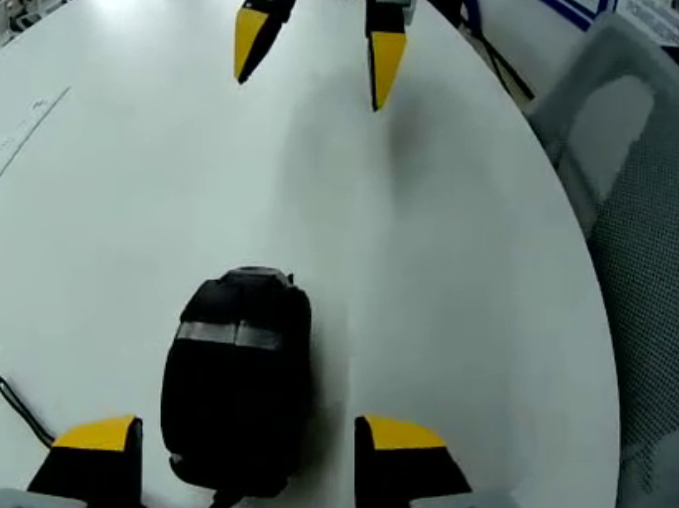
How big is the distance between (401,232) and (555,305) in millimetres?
129

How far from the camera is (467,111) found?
34.1 centimetres

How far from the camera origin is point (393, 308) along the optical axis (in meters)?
0.21

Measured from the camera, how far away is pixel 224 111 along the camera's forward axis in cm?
30.4

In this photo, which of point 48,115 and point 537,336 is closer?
point 537,336

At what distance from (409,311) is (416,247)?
48 mm

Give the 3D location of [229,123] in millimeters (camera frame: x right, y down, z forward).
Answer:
(-96, -121, 293)

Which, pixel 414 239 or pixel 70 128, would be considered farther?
pixel 70 128

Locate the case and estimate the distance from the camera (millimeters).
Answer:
[234,379], 97 millimeters

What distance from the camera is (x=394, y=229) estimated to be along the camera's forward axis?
24.0cm

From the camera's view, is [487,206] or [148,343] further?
[487,206]

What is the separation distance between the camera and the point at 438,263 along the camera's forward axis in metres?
0.23

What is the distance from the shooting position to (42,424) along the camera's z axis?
13.5 cm

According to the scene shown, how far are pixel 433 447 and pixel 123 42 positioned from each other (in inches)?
25.97

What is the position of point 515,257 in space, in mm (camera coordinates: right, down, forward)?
(133, 2, 238)

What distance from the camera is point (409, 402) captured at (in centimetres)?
17.7

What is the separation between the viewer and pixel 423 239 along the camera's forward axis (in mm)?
238

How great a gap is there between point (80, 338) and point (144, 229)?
0.09m
